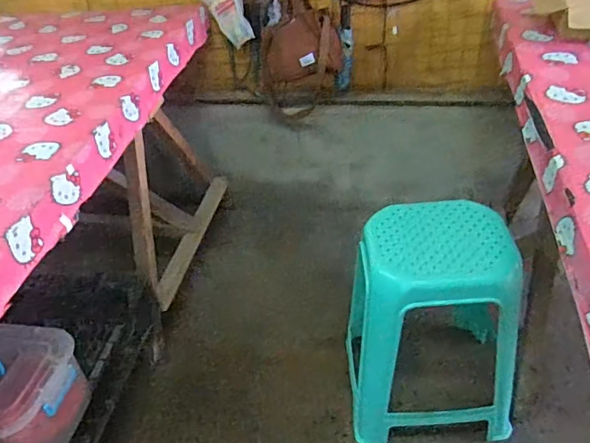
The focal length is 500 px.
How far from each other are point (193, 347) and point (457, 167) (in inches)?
48.60

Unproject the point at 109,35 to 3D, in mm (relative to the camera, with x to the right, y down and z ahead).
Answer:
(-582, -587, 1554)

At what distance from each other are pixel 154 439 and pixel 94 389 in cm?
35.0

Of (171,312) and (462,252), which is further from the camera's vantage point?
(171,312)

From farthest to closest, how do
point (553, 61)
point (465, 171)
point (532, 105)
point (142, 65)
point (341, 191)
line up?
point (341, 191)
point (465, 171)
point (142, 65)
point (553, 61)
point (532, 105)

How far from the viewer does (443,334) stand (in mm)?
1616

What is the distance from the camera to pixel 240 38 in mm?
1753

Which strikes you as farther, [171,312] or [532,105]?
[171,312]

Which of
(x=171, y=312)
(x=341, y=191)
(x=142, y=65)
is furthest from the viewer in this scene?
(x=341, y=191)

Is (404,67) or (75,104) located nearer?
(75,104)

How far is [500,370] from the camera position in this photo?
127.5 centimetres

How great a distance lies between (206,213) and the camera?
1904mm

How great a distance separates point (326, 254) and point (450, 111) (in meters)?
0.737

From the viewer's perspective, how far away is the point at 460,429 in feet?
4.481

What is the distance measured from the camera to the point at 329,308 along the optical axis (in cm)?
204.1

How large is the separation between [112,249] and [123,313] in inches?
7.57

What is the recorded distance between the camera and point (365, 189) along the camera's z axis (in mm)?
2160

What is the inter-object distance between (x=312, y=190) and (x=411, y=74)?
57.3 centimetres

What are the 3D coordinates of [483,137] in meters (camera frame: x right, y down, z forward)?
(0.717, -0.320, 1.854)

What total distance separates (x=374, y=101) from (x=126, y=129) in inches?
41.51

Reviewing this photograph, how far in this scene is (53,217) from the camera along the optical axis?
3.106 feet

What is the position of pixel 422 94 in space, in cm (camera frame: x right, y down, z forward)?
(48.2, -48.2, 184.8)

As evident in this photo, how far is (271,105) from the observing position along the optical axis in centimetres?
185.5
